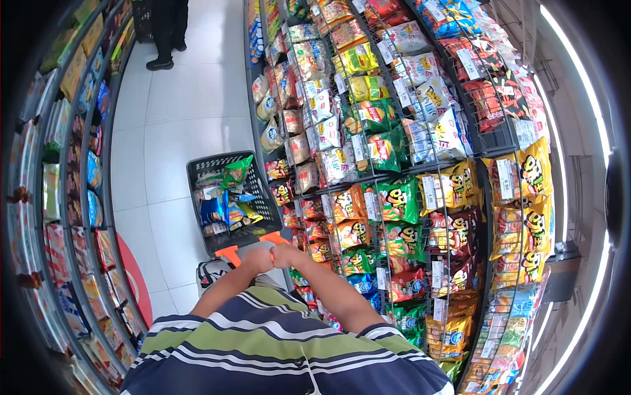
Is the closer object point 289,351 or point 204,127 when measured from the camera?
point 289,351

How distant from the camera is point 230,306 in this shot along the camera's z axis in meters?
0.325

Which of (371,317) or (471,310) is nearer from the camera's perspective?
(371,317)

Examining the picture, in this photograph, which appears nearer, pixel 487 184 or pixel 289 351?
pixel 289 351

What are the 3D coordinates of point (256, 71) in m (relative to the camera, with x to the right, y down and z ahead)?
(-0.526, -1.146, 1.503)

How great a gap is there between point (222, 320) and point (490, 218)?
27.75 inches

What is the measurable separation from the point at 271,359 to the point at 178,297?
1.361 meters

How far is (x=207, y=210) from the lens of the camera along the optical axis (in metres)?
0.919

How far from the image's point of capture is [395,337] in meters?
0.271

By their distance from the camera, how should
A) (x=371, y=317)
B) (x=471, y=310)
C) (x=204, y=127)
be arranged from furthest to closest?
(x=204, y=127), (x=471, y=310), (x=371, y=317)

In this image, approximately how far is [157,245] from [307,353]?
1.367 m

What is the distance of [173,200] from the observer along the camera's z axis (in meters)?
1.160

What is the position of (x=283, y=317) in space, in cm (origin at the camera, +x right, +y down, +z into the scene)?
(-6.1, 23.4, 34.9)

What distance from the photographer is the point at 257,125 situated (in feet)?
4.808

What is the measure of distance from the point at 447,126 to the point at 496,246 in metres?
0.391

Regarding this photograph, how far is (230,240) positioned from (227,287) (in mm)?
570

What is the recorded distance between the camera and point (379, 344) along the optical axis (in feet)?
0.826

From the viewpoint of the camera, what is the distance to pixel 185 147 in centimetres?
121.1

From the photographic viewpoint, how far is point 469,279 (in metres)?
0.528

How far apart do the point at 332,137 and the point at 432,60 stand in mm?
575

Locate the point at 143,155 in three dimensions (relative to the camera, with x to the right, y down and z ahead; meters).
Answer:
(-1.230, -0.313, 1.037)

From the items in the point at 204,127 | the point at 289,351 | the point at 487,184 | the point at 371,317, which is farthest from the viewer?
the point at 204,127

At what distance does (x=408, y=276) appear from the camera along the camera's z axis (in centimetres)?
80.6
